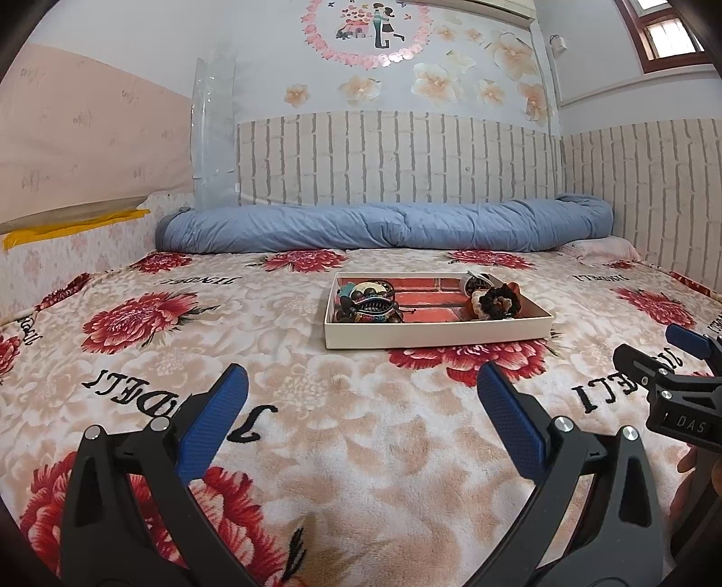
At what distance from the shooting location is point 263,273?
0.69 m

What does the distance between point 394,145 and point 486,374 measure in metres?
1.35

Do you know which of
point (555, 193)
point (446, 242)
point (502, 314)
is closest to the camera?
point (502, 314)

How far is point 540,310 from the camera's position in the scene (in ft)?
1.23

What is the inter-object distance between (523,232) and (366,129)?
87.0 centimetres

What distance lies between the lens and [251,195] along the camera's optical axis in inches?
51.55

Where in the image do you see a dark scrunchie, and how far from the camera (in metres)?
(498, 302), 0.380 metres

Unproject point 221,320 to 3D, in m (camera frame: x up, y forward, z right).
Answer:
(-0.053, 0.412, -0.226)

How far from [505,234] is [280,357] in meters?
0.91

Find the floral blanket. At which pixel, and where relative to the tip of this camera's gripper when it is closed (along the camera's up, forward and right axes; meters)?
(361,473), offset (-0.101, 0.040, 0.001)

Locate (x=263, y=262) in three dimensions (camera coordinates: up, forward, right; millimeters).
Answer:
(77, 809, -295)

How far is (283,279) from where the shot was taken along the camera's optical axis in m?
0.64

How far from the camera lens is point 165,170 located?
0.95 metres

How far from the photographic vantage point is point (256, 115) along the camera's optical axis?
1176 millimetres

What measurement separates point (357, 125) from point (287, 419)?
4.407ft

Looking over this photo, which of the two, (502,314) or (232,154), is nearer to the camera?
(502,314)

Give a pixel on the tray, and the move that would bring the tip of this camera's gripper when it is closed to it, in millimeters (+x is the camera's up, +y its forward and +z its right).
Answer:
[432, 337], offset (-27, 207, 90)

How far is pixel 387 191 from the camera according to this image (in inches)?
51.70

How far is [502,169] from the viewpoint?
4.133 ft

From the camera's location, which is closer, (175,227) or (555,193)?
(175,227)
